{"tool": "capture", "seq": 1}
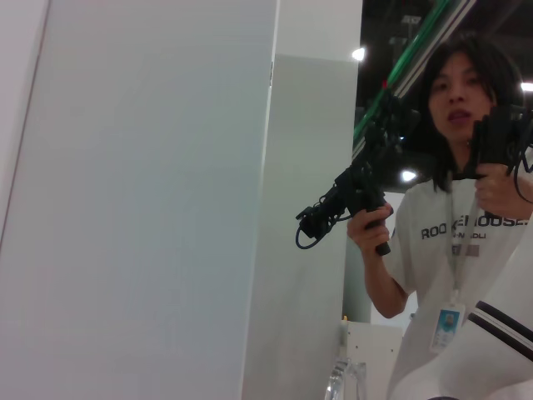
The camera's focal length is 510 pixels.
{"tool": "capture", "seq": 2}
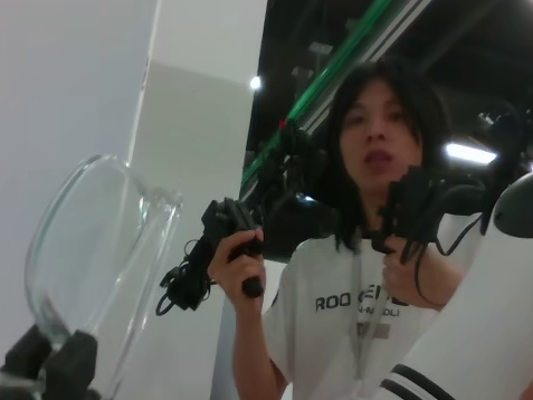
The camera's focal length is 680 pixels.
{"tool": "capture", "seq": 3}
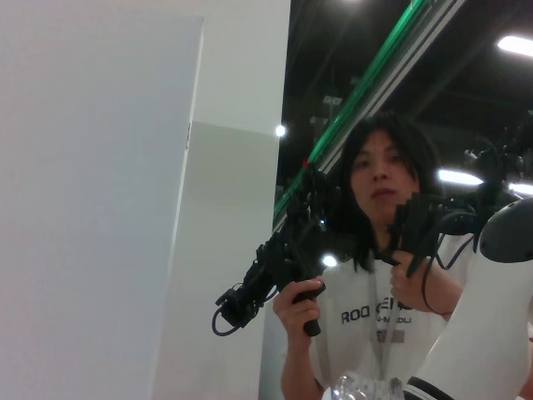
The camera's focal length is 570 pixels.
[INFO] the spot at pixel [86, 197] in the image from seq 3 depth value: 81 cm
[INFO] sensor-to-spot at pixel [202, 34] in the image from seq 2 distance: 205 cm
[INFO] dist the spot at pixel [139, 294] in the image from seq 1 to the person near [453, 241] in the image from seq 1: 63 cm
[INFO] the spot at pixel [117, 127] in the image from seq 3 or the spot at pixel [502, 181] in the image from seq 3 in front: the spot at pixel [117, 127] in the image from seq 3
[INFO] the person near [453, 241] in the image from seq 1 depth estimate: 103 cm
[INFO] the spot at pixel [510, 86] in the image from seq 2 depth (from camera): 504 cm
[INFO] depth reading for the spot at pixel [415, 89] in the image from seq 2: 111 cm
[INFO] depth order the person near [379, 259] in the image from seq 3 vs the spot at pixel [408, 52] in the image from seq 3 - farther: the spot at pixel [408, 52] in the image from seq 3
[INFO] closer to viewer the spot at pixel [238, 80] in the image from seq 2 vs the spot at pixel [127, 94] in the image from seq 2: the spot at pixel [127, 94] in the image from seq 2
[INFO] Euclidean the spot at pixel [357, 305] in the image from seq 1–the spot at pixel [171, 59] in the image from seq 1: 146 cm
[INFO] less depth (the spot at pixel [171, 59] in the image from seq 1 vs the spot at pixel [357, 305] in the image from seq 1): the spot at pixel [171, 59] in the image from seq 1
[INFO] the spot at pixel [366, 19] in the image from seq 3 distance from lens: 409 cm
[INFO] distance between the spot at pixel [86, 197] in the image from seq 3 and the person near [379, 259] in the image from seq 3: 58 cm
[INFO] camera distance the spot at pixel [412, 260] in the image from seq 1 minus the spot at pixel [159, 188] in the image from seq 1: 29 cm
